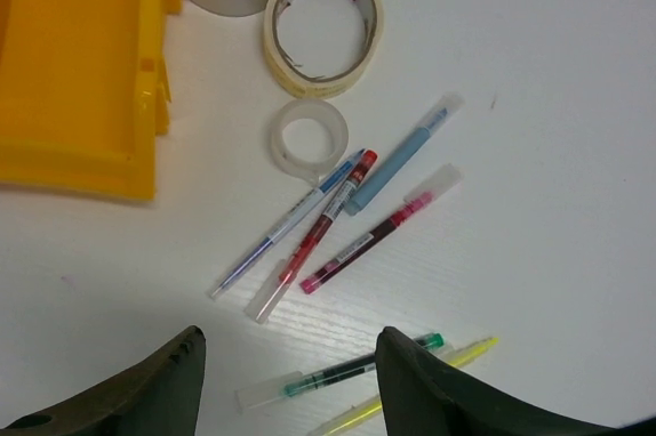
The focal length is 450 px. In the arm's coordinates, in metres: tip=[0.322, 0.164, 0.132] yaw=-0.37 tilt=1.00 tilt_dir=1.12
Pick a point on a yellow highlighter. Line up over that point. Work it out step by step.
Yellow highlighter: pixel (360, 413)
Going straight down, the gripper lands at: (264, 337)
Error right in the picture ≈ 0.061 m
Error up in the picture ≈ -0.049 m
Picture right, in the arm's axes = (cos(yaw), sin(yaw)) = (cos(-0.37), sin(-0.37)) = (0.932, -0.362)
Picture up, in the arm's axes = (-sin(yaw), cos(yaw)) = (0.362, 0.932)
Move = error right × picture right + error up × picture up = 0.061 × (0.932, -0.362) + (-0.049) × (0.362, 0.932) = (0.039, -0.068) m
Target = tip + move = (0.322, 0.164) + (0.039, -0.068) = (0.361, 0.096) m
Length of the move = √(0.039² + (-0.068)²) = 0.078 m
Already lined up (within 0.02 m)? 0.078 ≥ 0.02, so no
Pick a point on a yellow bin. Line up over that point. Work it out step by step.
Yellow bin: pixel (47, 82)
Going straight down, the gripper lands at: (264, 337)
Error right in the picture ≈ -0.140 m
Error up in the picture ≈ 0.162 m
Picture right, in the arm's axes = (cos(yaw), sin(yaw)) = (cos(-0.37), sin(-0.37)) = (0.932, -0.362)
Picture up, in the arm's axes = (-sin(yaw), cos(yaw)) = (0.362, 0.932)
Move = error right × picture right + error up × picture up = -0.140 × (0.932, -0.362) + 0.162 × (0.362, 0.932) = (-0.072, 0.202) m
Target = tip + move = (0.322, 0.164) + (-0.072, 0.202) = (0.250, 0.366) m
Length of the move = √((-0.072)² + 0.202²) = 0.214 m
Already lined up (within 0.02 m)? 0.214 ≥ 0.02, so no
